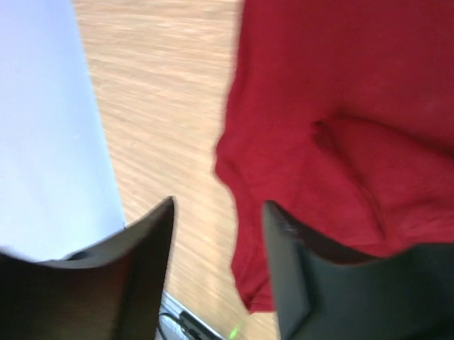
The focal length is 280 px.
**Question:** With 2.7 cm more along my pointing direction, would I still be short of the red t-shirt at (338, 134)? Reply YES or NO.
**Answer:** YES.

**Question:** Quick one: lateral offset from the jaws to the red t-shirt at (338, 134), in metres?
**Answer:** 0.080 m right.

